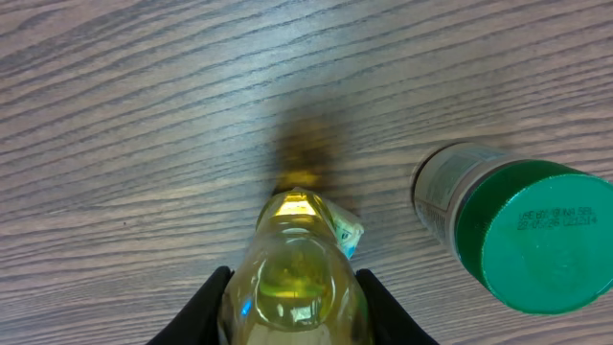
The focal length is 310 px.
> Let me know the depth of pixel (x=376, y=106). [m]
0.196 meters, roughly.
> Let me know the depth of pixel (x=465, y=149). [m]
0.181 meters, roughly.
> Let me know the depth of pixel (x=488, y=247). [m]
0.129 meters, roughly.
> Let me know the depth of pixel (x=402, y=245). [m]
0.219 meters, roughly.
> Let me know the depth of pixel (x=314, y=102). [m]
0.195 meters, roughly.
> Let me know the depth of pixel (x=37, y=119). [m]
0.195 meters, roughly.
